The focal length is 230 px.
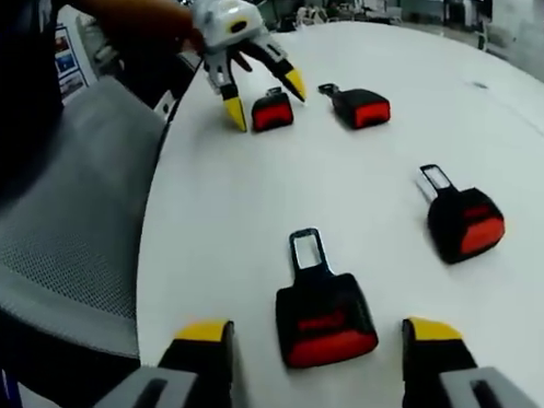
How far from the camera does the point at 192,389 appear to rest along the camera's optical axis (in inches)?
2.01

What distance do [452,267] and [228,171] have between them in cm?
22.5

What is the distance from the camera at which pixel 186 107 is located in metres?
0.470

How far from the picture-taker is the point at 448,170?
0.546ft

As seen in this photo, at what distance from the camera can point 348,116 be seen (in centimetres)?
23.3

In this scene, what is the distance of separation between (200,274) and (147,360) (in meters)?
0.088

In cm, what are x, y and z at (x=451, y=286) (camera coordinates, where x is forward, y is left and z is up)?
(10.6, -11.2, -5.1)

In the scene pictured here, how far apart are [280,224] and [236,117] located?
182 millimetres

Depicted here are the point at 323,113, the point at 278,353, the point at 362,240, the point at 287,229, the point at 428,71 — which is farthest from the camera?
the point at 428,71

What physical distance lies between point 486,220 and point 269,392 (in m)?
0.169

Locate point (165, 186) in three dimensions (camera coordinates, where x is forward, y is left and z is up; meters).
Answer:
(0.267, 0.133, 0.023)

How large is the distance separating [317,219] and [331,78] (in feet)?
1.058

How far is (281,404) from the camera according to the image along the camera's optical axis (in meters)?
0.094

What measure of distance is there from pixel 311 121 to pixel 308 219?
15.1cm

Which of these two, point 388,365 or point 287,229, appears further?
point 287,229

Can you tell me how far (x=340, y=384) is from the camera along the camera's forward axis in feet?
0.307

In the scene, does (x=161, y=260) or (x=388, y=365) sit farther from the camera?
(x=161, y=260)

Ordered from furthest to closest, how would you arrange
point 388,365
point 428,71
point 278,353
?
1. point 428,71
2. point 278,353
3. point 388,365

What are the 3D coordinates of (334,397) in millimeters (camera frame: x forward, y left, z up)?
(89, -29, -105)

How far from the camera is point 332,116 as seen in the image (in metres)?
0.269

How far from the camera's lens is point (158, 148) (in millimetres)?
381

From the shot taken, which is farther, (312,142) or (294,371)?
(312,142)

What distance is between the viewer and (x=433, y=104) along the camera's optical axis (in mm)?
246
